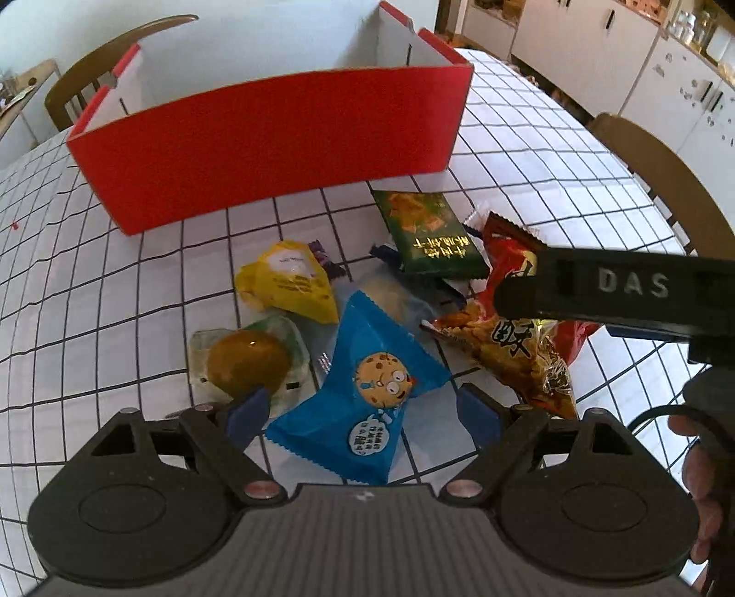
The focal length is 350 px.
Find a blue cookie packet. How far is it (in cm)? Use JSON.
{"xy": [348, 425], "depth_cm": 14.5}
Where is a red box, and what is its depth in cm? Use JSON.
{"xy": [350, 96], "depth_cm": 18.4}
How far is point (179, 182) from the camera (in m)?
0.207
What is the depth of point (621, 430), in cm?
7.1
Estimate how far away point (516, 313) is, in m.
0.130
